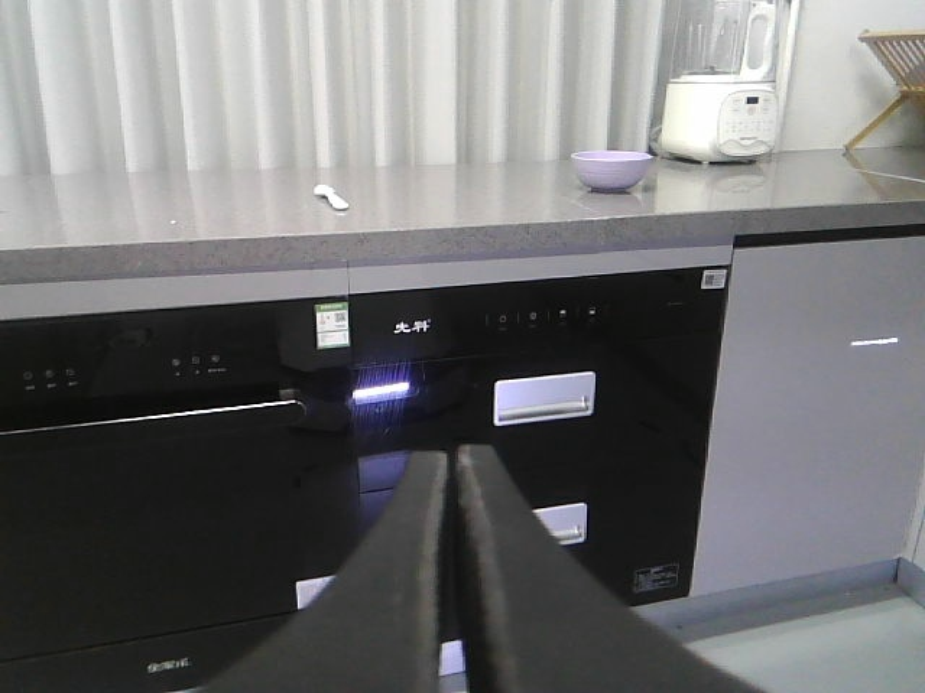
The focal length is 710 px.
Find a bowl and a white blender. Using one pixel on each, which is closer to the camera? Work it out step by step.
Bowl: at (604, 169), depth ≈ 118.6 cm
White blender: at (720, 97), depth ≈ 144.2 cm
Comparison: 118.6 < 144.2
Closer to the camera: bowl
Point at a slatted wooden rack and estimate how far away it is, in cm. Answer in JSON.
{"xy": [898, 49], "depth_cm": 159.1}
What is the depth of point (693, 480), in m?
1.210
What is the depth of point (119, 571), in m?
1.025
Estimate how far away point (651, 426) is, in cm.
115.4
